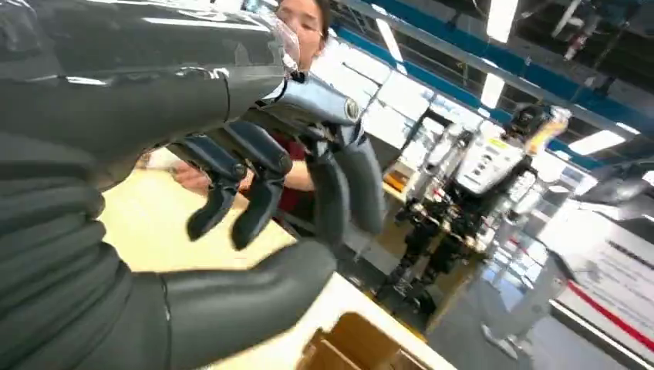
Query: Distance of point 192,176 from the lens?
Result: From the lens, point 192,176 is about 529 millimetres away.
